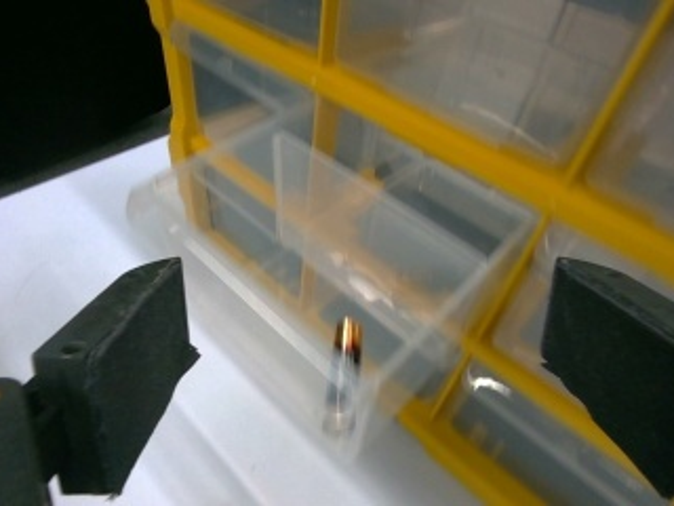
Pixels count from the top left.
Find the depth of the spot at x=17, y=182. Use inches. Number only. 50.9
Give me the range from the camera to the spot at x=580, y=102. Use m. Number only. 0.152
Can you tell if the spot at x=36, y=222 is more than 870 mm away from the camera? No.
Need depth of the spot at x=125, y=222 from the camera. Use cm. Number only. 43.4
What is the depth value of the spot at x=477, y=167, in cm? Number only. 18.4
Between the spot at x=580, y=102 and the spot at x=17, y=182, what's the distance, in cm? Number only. 152.6
